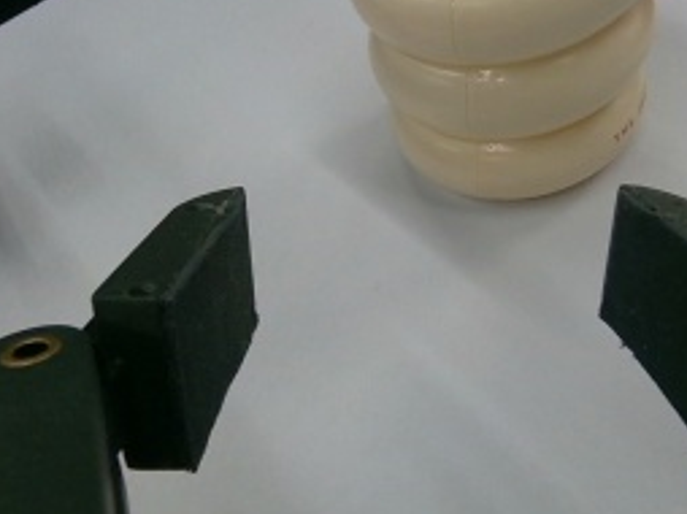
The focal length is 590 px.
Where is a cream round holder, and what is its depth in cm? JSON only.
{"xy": [509, 31], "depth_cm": 16.8}
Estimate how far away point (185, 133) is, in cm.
31.0
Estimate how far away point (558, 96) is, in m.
0.187
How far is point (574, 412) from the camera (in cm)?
18.0
